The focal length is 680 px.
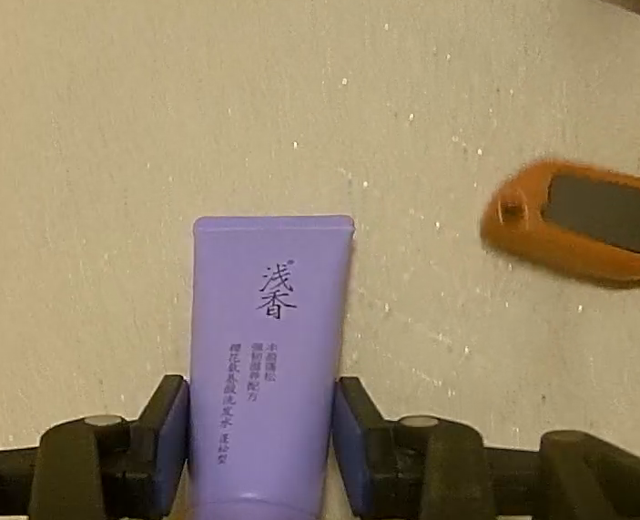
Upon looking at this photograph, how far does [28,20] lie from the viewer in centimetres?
23.8

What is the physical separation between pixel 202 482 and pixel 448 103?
0.152m

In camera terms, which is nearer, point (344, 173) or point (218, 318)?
point (218, 318)

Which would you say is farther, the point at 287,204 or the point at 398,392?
the point at 287,204

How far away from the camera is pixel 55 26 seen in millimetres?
237

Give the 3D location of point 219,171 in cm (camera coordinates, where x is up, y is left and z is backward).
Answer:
(2.8, 3.2, -21.3)

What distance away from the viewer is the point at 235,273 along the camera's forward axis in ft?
0.517

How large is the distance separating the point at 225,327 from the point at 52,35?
0.153 meters

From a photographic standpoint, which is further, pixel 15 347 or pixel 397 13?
pixel 397 13

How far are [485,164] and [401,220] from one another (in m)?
0.037

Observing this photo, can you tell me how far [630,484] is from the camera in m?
0.083

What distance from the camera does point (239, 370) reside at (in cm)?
14.8

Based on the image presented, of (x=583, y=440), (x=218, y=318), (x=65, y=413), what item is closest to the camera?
(x=583, y=440)

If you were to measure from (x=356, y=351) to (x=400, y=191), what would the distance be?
0.054m

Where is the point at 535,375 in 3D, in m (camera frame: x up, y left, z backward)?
(-0.034, -0.063, -0.189)

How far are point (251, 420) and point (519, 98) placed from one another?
0.504 ft

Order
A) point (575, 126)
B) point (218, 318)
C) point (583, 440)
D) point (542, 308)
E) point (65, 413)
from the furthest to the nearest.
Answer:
point (575, 126) → point (542, 308) → point (65, 413) → point (218, 318) → point (583, 440)

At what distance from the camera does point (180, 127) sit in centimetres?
21.9

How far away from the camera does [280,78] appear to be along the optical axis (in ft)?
0.754

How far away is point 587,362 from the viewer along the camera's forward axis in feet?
0.627

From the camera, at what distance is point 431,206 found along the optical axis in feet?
0.692

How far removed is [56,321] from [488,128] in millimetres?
153

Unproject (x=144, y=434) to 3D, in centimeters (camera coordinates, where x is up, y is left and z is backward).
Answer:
(-3.1, 3.0, -11.3)
